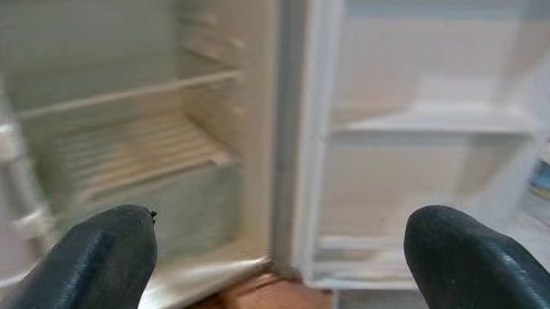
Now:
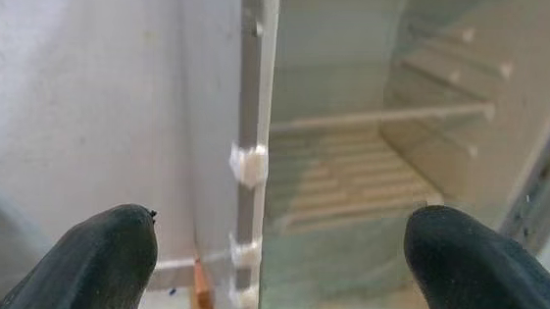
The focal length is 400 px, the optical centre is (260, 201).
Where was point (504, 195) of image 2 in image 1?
[263, 141]
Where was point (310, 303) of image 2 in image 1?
hidden
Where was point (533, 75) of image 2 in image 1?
[252, 42]
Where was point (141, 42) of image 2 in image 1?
out of view
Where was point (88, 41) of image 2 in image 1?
out of view
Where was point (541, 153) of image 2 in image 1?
[272, 101]
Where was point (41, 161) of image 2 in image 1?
out of view
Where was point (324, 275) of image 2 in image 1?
hidden
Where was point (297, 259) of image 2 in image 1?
hidden
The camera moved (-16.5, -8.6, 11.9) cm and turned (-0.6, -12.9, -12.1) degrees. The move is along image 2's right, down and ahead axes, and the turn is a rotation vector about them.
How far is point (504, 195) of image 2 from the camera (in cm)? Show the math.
In image 1: (263, 141)
Lens distortion: small
Without the rotation = (263, 141) rotated by (0.6, 12.9, 12.1) degrees = (368, 147)
Parallax in x = 368 - 504 = -136 px
Pixels from centre = 368 - 260 = 108 px
Depth = (focal length * move right - pixels from centre * move ahead) / parallax = (400 * (-16.5) - 108 * 11.9) / (-136) = (-6600 - 1285.2) / (-136) = -7885.2 / (-136) = 58.0 cm
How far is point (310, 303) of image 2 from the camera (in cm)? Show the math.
In image 1: hidden, so can't triangulate
Estimated depth ≈ 71.4 cm
